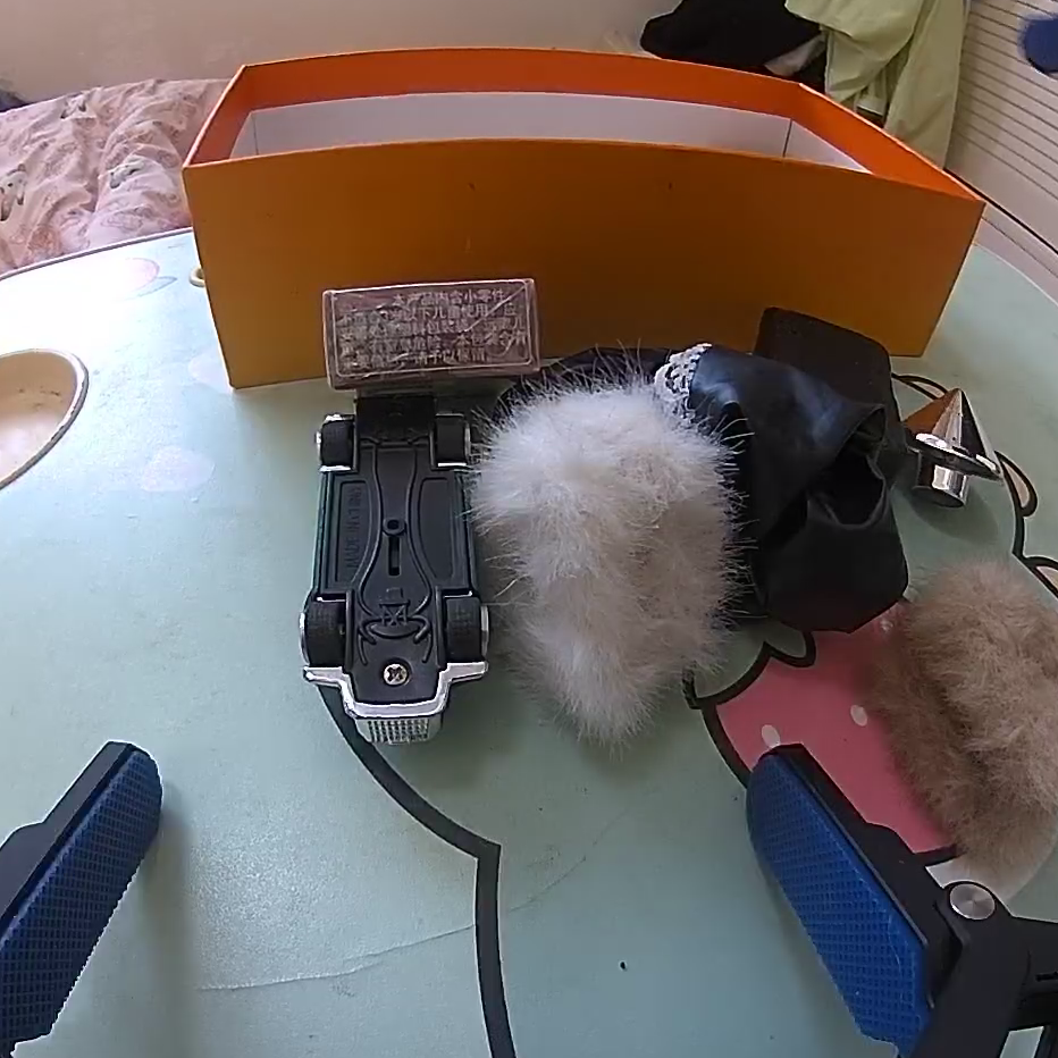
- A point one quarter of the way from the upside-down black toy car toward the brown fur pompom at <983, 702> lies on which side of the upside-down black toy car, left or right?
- Right
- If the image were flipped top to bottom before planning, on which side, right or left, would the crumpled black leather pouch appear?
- Right
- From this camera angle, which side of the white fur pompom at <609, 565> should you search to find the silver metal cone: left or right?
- Right
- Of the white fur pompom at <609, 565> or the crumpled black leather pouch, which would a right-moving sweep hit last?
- The crumpled black leather pouch
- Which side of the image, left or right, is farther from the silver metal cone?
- Left
